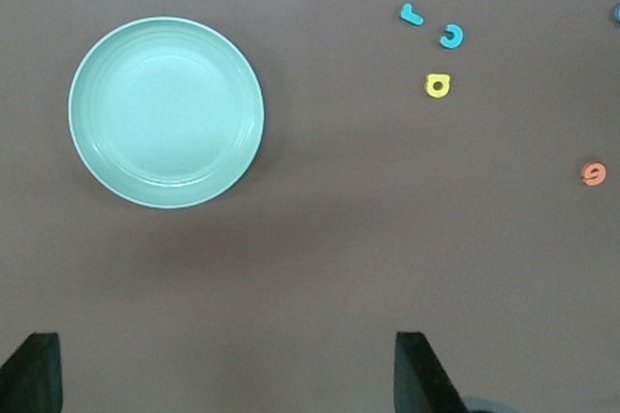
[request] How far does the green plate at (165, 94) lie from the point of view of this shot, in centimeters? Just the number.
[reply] 59.4
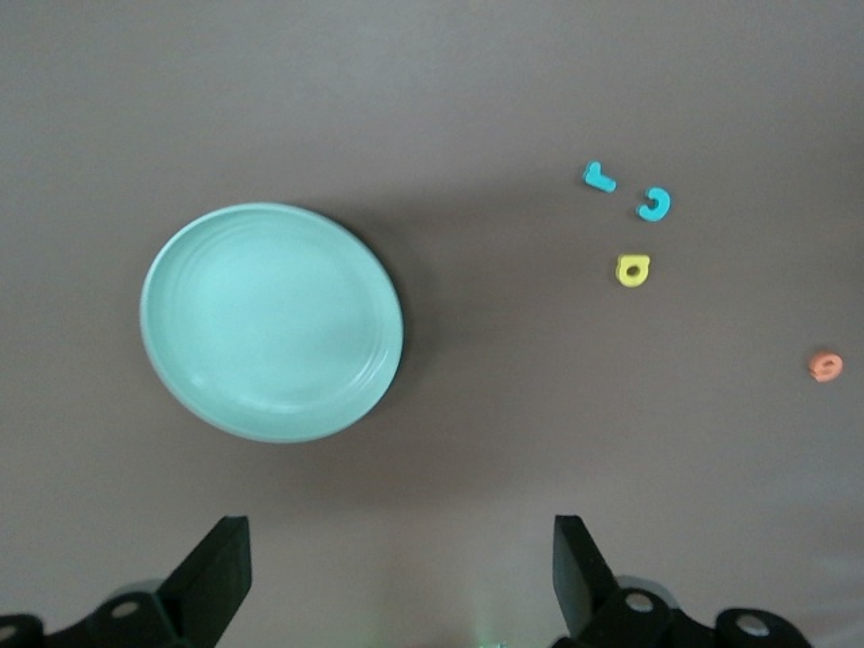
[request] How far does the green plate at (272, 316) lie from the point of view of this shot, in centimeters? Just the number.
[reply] 42.2
